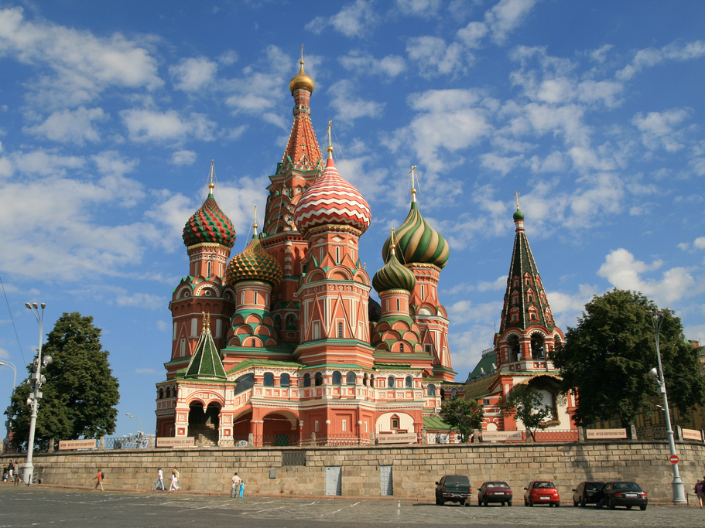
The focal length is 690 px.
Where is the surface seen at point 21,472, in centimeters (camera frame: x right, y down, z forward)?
(-1557, 982, 3191)

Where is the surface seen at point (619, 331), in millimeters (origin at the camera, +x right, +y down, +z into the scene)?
(12456, 3143, 32376)

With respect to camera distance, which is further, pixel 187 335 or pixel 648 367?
pixel 187 335

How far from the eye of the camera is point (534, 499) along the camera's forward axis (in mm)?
23061

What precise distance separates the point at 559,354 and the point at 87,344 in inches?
1003

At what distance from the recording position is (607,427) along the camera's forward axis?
61.4 m

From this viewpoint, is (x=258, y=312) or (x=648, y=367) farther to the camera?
(x=258, y=312)

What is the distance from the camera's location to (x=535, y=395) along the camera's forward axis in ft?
135

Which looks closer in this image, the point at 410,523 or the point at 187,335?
the point at 410,523

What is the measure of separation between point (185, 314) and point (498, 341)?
21.4 meters

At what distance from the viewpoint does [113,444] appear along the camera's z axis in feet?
103

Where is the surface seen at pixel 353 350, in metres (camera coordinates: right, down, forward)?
(0.04, 5.11, 40.54)

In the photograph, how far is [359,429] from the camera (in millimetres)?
38396

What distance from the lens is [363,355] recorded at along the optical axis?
4115 centimetres

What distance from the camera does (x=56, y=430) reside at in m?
34.6

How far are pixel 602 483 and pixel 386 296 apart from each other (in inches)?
1029

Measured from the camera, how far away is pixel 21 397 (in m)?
35.6

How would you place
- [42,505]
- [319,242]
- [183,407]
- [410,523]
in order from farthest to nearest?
1. [319,242]
2. [183,407]
3. [42,505]
4. [410,523]

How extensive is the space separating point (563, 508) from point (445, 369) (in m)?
28.7

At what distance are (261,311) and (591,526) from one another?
107 feet

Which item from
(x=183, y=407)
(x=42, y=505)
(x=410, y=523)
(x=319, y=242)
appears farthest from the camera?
(x=319, y=242)

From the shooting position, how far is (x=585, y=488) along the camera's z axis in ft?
76.8

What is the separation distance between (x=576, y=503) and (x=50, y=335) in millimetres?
28569
